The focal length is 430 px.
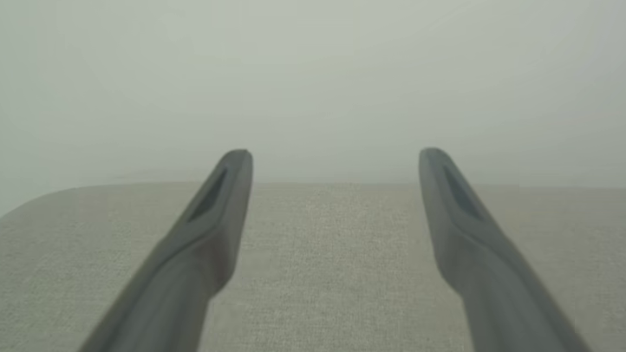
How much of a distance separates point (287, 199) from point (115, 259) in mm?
171

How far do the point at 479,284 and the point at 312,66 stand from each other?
0.580 metres

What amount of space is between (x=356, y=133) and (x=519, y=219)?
31.0 cm

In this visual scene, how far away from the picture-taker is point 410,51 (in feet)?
1.950

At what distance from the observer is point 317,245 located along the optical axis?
0.389 m

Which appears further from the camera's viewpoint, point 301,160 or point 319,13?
point 301,160

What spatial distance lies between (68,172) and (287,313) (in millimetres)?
619

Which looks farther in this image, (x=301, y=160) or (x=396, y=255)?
(x=301, y=160)

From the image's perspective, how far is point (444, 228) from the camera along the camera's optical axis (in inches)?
3.24

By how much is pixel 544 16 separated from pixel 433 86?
7.13 inches

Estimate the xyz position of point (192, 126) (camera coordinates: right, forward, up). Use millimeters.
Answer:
(-192, 696, 82)

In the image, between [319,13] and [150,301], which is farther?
[319,13]

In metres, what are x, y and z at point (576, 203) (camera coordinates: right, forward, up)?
(0.277, 0.431, -0.030)

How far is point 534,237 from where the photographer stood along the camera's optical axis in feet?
1.234

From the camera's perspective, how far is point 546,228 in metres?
0.389

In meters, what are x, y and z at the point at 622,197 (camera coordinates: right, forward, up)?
(0.334, 0.435, -0.024)

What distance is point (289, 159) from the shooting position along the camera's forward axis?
699 mm

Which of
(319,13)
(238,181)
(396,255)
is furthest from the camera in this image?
(319,13)

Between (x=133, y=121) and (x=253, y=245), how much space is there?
420mm

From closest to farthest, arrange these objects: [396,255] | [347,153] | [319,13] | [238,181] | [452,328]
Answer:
[238,181] < [452,328] < [396,255] < [319,13] < [347,153]

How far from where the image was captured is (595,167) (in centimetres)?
64.5

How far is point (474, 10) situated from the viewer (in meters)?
0.557

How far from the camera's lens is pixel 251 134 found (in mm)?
685
